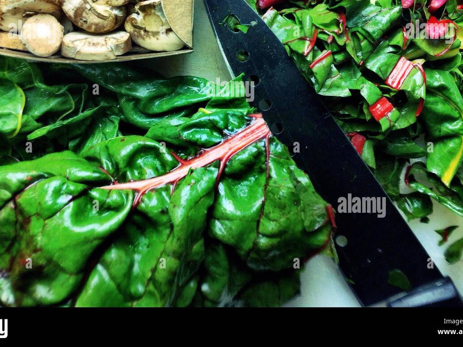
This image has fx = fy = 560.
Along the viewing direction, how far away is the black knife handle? about 11.0 in
